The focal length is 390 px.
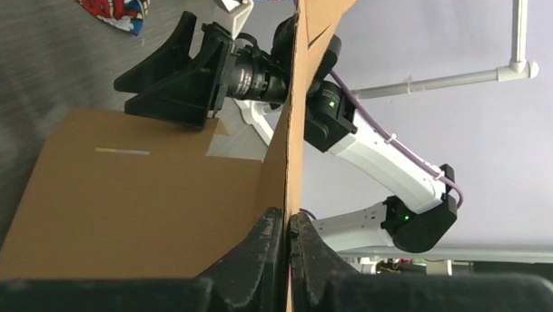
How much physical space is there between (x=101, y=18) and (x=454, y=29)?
0.652m

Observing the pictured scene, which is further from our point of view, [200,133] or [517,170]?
[517,170]

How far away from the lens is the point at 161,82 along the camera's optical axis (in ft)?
1.326

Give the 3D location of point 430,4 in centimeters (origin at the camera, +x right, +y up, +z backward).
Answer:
(31.0, 30.3, -78.1)

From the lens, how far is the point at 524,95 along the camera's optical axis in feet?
2.629

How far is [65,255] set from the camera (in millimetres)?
372

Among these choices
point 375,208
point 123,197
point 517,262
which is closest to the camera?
point 123,197

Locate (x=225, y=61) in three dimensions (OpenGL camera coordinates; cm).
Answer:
(-5.2, 9.7, -40.7)

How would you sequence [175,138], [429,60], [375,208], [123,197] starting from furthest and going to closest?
1. [429,60]
2. [375,208]
3. [175,138]
4. [123,197]

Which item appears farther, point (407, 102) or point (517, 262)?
point (517, 262)

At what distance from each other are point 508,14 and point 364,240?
52.2 centimetres

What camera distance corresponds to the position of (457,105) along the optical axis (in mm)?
856

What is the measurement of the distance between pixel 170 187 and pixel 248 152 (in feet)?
1.671

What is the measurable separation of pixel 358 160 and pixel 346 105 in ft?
0.249

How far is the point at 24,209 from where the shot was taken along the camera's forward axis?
1.310 feet

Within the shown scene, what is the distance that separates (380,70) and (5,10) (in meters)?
0.688

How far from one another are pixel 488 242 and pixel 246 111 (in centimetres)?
70.4

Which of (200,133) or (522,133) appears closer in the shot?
(200,133)

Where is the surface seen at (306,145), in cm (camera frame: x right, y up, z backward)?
(7.9, 2.7, -103.1)

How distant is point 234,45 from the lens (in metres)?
0.416

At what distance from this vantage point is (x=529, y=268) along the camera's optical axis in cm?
106.4

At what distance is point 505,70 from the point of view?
67.6cm

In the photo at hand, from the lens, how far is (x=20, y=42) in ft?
1.429
